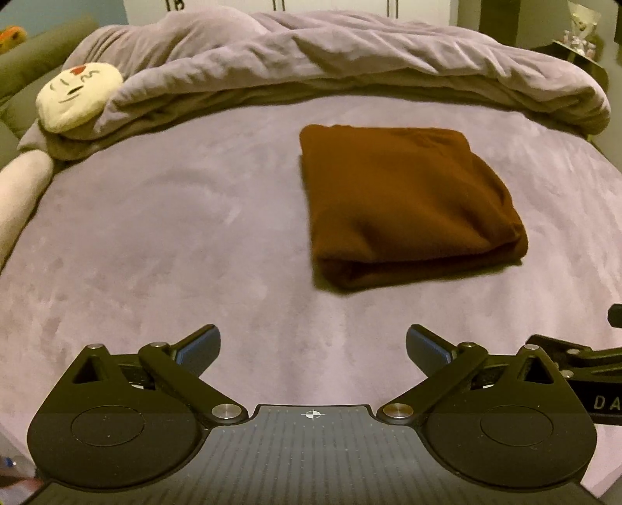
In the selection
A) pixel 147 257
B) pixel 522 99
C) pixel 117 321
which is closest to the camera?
pixel 117 321

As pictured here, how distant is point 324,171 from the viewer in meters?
0.300

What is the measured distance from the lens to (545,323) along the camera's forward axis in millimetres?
213

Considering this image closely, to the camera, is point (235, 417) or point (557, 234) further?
point (557, 234)

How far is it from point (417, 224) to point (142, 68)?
33.15 inches

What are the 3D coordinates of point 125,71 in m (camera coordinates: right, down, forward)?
(-0.544, -0.537, 0.583)

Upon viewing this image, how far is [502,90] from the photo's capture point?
484 millimetres

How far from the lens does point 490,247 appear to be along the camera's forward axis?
0.243 metres

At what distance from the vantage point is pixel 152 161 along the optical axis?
477mm

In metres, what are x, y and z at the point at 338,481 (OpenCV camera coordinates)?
(0.005, 0.042, 0.042)

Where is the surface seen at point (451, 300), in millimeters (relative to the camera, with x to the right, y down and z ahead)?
(130, 41, 248)

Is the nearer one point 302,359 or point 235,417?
point 235,417

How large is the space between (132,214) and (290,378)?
1.122 feet

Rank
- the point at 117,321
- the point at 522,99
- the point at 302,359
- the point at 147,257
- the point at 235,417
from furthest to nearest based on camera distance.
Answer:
the point at 522,99, the point at 147,257, the point at 117,321, the point at 302,359, the point at 235,417

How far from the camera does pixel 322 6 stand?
1.482 metres

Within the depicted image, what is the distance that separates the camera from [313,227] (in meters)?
0.260

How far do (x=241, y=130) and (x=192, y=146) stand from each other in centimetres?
9.8

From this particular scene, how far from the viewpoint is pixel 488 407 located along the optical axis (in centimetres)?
5.5

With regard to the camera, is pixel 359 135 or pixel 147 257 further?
pixel 359 135

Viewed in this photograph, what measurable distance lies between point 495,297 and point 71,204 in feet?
2.307

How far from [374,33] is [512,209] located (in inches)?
19.74

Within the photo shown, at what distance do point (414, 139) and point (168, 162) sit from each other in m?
0.415

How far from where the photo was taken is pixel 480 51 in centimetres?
44.3
